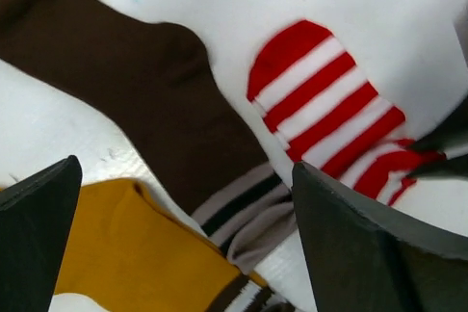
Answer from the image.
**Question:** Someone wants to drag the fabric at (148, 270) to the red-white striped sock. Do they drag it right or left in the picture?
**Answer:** right

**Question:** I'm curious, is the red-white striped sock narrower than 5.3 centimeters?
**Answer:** no

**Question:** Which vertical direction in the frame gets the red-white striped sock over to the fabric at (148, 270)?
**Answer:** down

